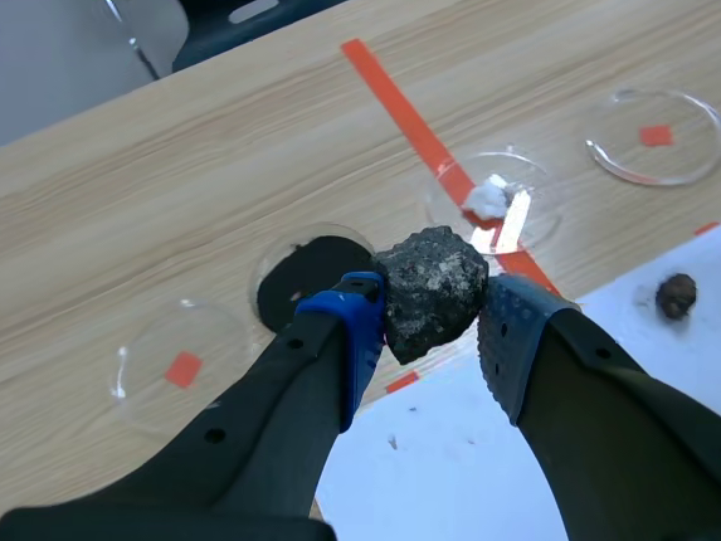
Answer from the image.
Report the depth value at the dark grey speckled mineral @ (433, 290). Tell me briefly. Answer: The camera sees the dark grey speckled mineral @ (433, 290) at a depth of 12.3 cm.
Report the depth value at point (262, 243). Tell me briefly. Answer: The camera sees point (262, 243) at a depth of 36.8 cm.
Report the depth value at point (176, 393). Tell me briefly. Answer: The camera sees point (176, 393) at a depth of 31.5 cm.
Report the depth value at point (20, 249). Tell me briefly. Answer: The camera sees point (20, 249) at a depth of 40.9 cm.
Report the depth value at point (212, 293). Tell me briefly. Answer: The camera sees point (212, 293) at a depth of 35.2 cm.
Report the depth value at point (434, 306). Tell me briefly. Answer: The camera sees point (434, 306) at a depth of 12.7 cm.
